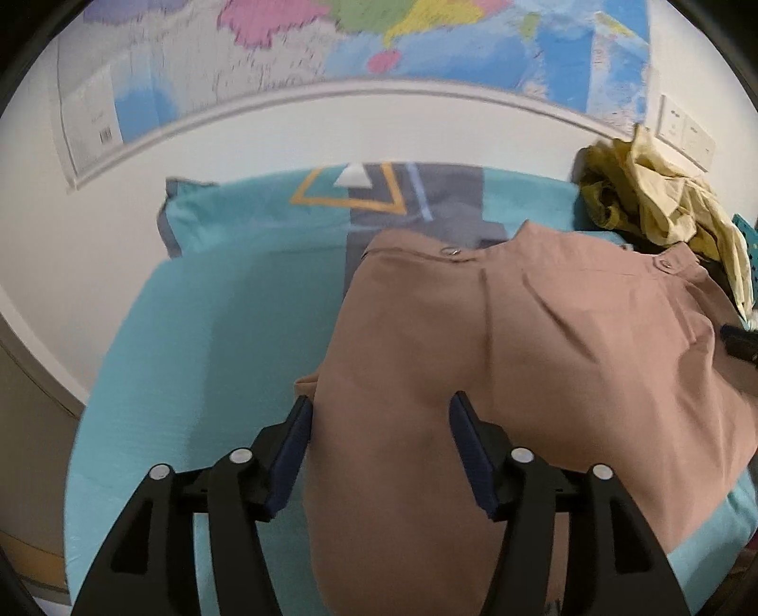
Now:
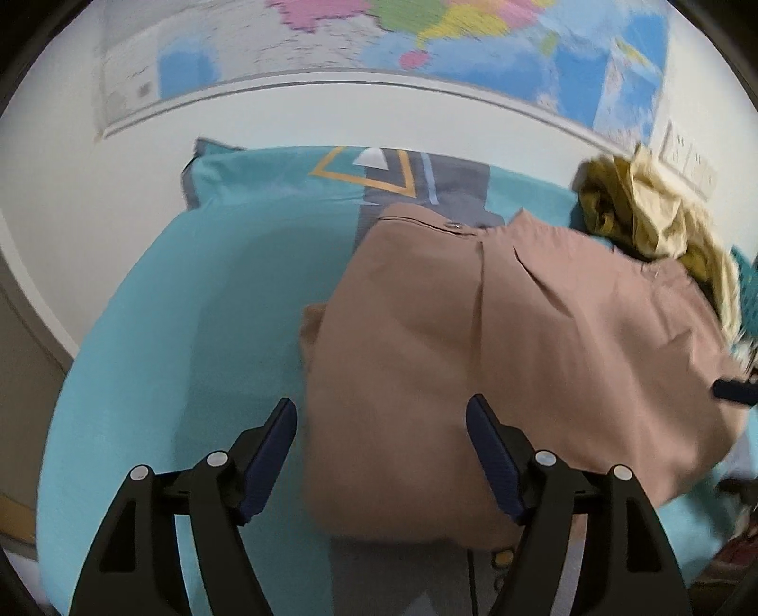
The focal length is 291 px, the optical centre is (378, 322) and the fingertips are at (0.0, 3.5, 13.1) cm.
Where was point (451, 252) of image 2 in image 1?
[451, 285]
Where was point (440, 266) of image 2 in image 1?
[440, 303]
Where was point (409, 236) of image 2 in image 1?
[401, 270]
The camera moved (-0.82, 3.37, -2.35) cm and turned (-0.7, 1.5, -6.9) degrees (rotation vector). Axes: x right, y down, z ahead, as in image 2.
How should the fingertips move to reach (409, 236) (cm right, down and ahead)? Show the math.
Match in image 1: (401, 270)
Lens distortion: too large to triangulate
Depth ~ 20.8 cm
Right of the camera ~ 2.3 cm
Down from the camera ~ -6.4 cm
From the fingertips = (right, down, depth) - fingertips = (2.3, -6.4, 20.8) - (0.0, 3.5, 13.1) = (2.3, -9.9, 7.7) cm
Would the fingertips close on that exact spot? no
